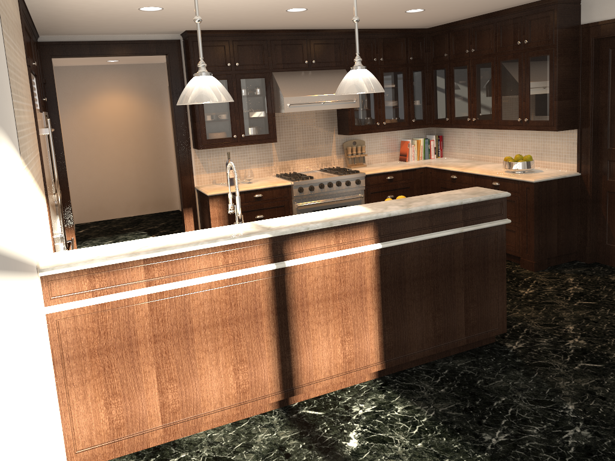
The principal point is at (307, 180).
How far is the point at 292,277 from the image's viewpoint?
3000mm

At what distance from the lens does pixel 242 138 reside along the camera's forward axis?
5.90 m

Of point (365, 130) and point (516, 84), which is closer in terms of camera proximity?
point (516, 84)

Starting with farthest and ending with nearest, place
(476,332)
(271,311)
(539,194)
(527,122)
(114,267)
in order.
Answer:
(527,122)
(539,194)
(476,332)
(271,311)
(114,267)

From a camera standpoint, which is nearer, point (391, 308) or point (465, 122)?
point (391, 308)

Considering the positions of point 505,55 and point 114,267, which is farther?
point 505,55

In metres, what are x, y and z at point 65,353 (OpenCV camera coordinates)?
(-1.17, 0.84, 2.56)

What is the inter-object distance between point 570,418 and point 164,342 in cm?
221

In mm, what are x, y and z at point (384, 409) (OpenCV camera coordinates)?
(445, 1320, 3059)

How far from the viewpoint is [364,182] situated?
6.18 metres

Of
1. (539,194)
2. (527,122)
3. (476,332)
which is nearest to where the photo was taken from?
(476,332)

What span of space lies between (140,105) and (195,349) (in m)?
7.00

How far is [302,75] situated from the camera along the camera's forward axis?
19.8ft

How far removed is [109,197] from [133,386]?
6840 millimetres

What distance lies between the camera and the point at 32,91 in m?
3.49

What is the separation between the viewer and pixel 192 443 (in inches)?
113

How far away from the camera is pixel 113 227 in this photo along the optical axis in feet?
27.5

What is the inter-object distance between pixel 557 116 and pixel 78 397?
462cm

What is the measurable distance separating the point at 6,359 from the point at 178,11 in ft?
11.8

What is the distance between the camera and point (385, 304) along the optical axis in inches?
129

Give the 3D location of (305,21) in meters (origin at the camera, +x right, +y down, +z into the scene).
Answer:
(-0.02, -1.63, 5.44)

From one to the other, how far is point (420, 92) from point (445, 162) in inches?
37.9

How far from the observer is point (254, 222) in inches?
123
